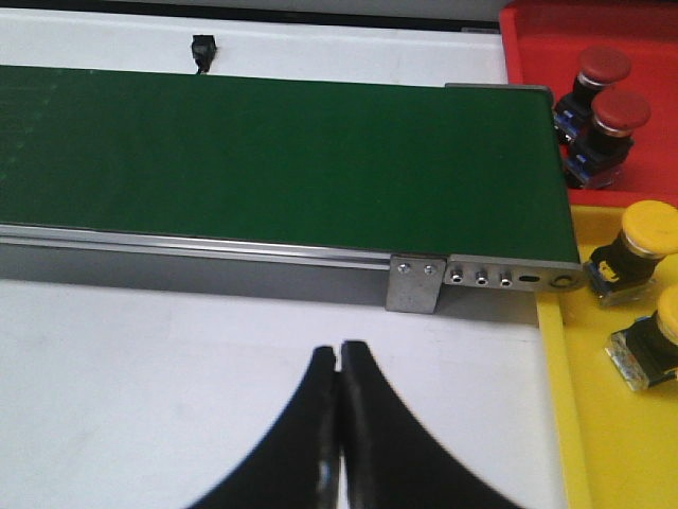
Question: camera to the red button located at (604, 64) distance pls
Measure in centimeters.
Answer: About 38.6 cm from the camera.

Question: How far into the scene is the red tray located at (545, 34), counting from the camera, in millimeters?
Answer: Maybe 521 mm.

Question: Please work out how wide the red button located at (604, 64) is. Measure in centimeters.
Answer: Probably around 3.6 cm.

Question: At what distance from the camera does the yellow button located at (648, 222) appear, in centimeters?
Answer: Maybe 30.7 cm.

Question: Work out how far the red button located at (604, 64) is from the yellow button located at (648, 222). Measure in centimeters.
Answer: About 14.3 cm apart.

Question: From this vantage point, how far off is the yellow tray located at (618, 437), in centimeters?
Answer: It's 31.2 cm away.

